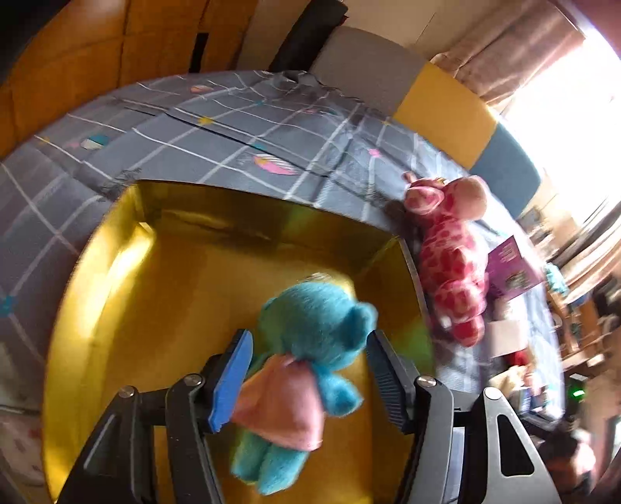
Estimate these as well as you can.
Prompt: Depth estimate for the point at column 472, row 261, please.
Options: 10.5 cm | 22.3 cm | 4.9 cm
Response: 22.3 cm

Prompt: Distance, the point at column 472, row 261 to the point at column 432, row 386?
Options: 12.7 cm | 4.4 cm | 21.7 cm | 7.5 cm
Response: 21.7 cm

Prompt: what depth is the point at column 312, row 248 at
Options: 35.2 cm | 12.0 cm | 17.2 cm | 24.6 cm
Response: 24.6 cm

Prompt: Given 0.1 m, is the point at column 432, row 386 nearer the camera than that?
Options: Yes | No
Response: Yes

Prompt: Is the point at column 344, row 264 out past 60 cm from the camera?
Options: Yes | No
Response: No

